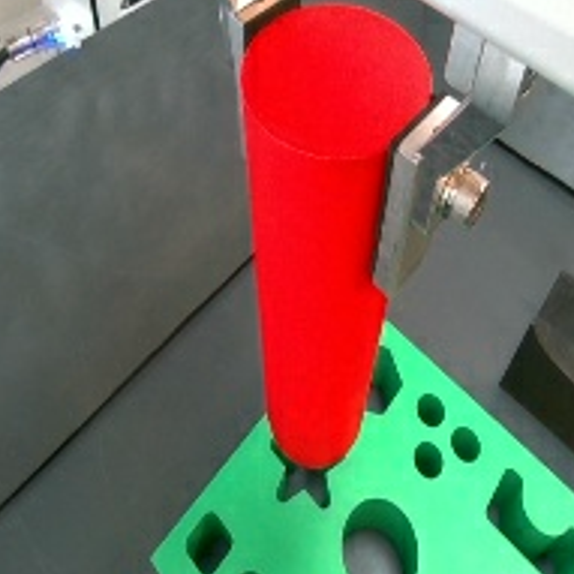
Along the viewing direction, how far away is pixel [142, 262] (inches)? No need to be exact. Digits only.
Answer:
17
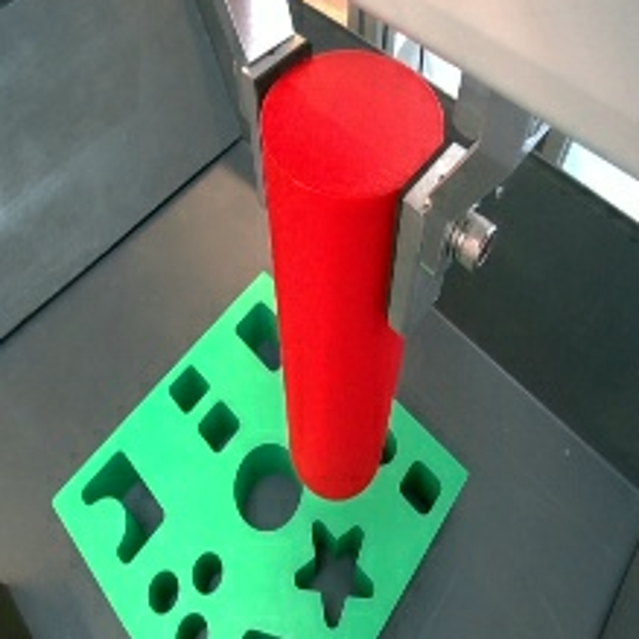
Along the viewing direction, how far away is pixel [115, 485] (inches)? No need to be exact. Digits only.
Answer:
15
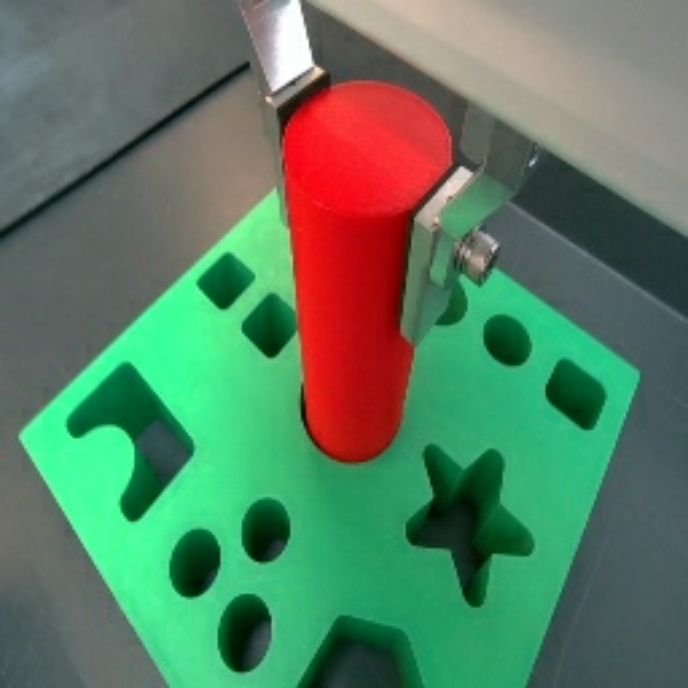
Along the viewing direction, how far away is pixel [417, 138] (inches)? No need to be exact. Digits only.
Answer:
5
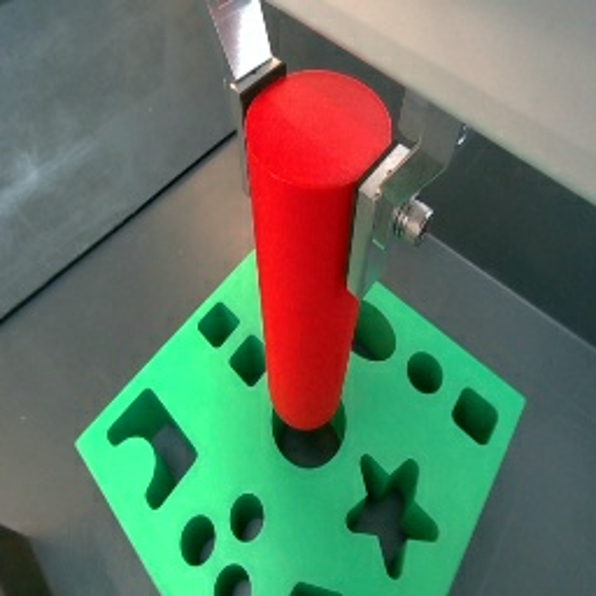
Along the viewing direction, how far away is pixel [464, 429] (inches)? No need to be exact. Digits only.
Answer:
11
